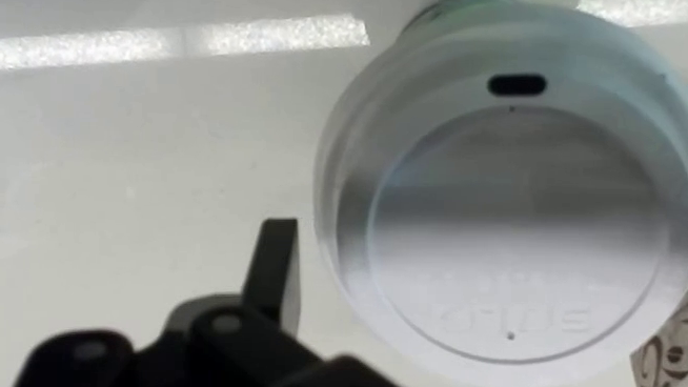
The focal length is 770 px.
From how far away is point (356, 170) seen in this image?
0.500ft

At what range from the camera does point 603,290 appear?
0.523 ft

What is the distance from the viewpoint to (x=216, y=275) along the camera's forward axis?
1.057 ft

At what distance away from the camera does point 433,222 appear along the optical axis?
6.06 inches

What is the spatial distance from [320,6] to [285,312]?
162 mm

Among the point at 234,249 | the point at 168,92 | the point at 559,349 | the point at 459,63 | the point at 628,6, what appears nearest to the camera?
the point at 459,63

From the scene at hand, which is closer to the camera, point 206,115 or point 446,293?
point 446,293

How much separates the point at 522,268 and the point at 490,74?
42 mm

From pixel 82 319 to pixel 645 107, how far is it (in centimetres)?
26.7

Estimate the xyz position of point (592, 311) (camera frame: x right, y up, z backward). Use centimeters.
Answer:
(5.2, -2.5, -16.2)

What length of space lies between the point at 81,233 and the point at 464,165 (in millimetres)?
215

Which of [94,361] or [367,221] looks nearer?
[94,361]

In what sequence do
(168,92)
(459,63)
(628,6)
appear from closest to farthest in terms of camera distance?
(459,63) → (628,6) → (168,92)

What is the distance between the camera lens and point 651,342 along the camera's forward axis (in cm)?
22.0

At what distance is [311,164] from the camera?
29.6 cm

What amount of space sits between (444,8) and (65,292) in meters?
0.197

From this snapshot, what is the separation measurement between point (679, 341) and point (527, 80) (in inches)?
4.13

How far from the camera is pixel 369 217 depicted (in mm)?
155

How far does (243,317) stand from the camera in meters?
0.120

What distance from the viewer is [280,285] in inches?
5.21

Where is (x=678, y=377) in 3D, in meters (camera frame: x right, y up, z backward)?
(0.086, -0.047, -0.199)

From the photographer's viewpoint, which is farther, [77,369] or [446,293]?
[446,293]

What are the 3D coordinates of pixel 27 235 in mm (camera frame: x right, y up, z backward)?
(-129, -17, -321)
